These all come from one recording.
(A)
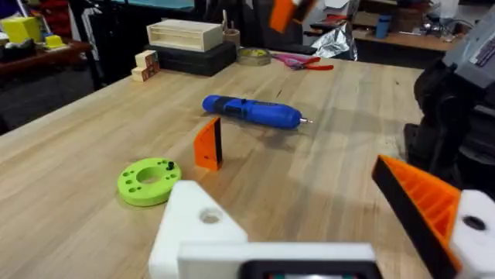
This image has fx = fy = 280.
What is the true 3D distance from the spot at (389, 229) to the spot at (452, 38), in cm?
about 184.6 cm
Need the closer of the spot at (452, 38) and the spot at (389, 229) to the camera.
the spot at (389, 229)
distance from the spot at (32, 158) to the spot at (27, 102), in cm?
about 263.2 cm
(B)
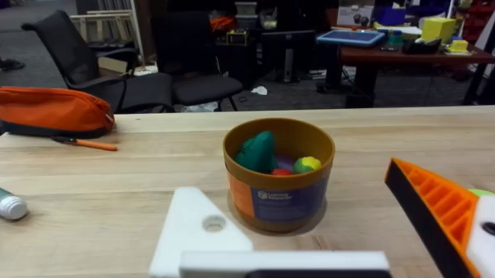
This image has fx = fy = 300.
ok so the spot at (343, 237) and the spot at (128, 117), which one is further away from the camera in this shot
the spot at (128, 117)
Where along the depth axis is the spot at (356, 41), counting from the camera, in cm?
about 149.9 cm
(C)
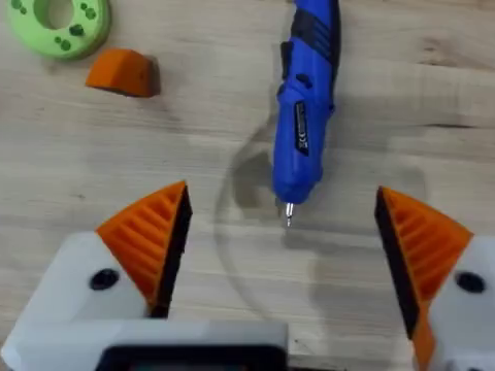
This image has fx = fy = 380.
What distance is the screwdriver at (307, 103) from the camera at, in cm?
about 33.5 cm
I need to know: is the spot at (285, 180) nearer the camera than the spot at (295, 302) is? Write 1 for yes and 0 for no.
1
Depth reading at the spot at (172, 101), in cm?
about 38.7 cm
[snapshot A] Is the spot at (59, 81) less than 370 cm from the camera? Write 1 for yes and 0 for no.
1
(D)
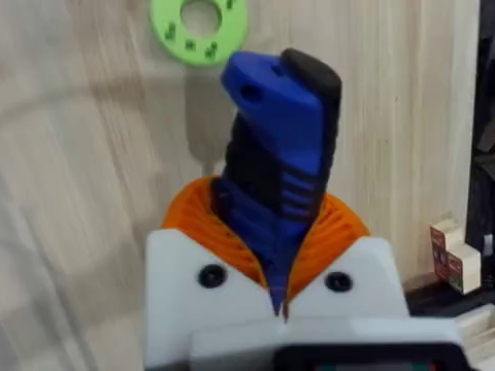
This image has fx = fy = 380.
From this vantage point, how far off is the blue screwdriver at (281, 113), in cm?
about 14.3 cm
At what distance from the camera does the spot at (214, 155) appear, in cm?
about 40.5 cm
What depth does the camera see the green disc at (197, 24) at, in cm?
about 35.7 cm
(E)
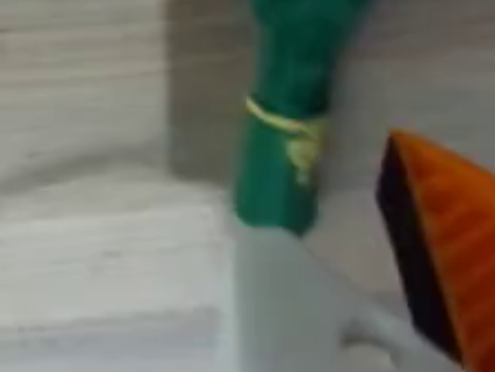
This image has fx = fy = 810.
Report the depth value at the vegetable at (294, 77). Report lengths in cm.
about 19.8 cm
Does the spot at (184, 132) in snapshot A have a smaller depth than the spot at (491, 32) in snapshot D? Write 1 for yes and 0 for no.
1
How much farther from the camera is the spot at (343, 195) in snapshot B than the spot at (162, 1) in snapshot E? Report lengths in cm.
21.8 cm
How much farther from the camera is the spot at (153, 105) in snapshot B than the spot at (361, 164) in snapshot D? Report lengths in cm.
113.6 cm
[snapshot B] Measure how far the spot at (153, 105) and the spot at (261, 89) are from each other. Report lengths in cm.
about 171.0 cm
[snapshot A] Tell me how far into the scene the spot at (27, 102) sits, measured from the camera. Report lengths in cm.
about 252.2 cm
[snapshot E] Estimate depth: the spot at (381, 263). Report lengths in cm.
about 25.0 cm
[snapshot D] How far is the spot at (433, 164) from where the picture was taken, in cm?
about 49.0 cm
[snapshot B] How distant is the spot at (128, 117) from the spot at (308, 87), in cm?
about 271.2 cm
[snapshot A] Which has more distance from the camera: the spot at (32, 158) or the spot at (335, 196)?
the spot at (32, 158)
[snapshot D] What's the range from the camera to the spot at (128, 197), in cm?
about 39.5 cm
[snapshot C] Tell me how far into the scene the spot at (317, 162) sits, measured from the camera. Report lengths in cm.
about 34.5 cm
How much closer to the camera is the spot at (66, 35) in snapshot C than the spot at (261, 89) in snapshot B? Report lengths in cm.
277.3 cm
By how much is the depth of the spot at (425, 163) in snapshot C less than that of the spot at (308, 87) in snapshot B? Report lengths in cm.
279.9 cm
